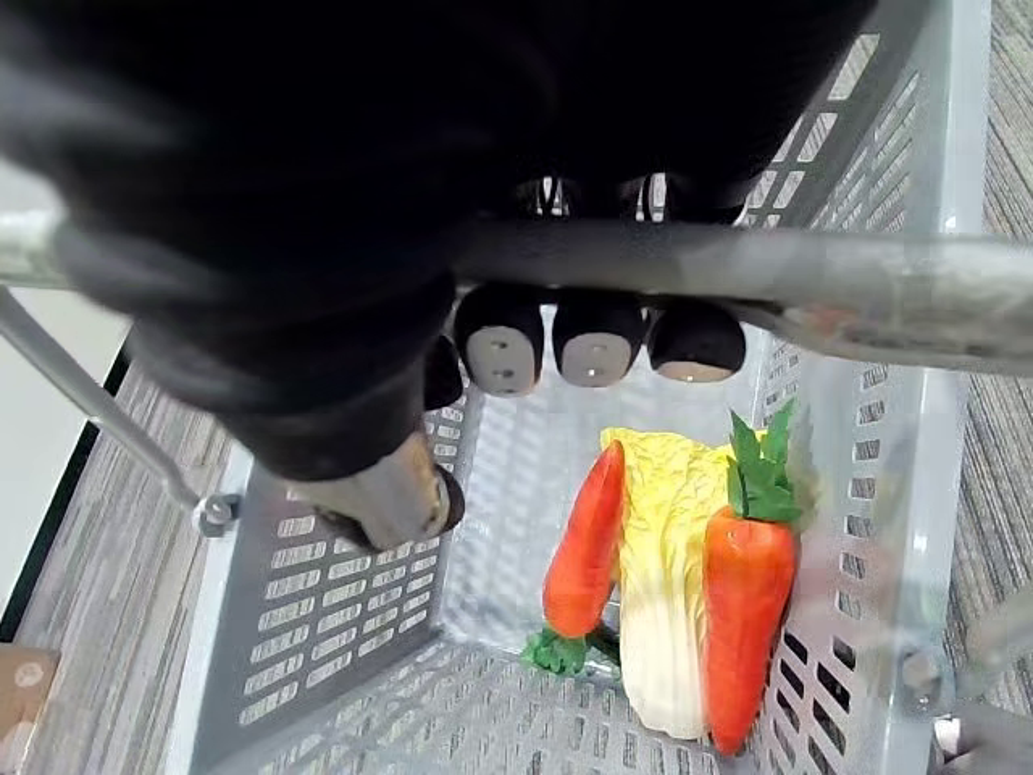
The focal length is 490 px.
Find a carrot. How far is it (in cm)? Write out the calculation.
Location: (575, 593)
Opposite edges: (559, 633), (624, 464)
Size in pixels = sqrt((624 - 559)**2 + (633 - 464)**2) = 181 px
Physical size ~ 10.3 cm
Depth = focal length * physical size / size in pixels = 490 * 10.3 / 181 = 27.9 cm
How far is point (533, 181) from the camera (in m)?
0.080
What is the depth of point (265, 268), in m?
0.048
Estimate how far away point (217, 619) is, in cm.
18.8
